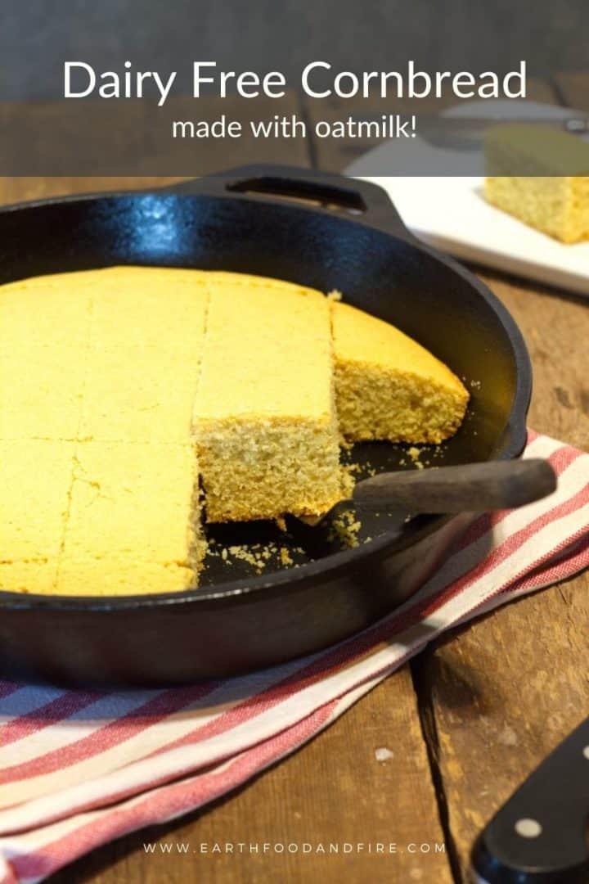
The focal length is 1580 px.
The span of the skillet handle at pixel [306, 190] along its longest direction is 13.4 centimetres.
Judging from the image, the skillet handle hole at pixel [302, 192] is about 8.1 centimetres long.
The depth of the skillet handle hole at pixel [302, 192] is 91.9 centimetres.
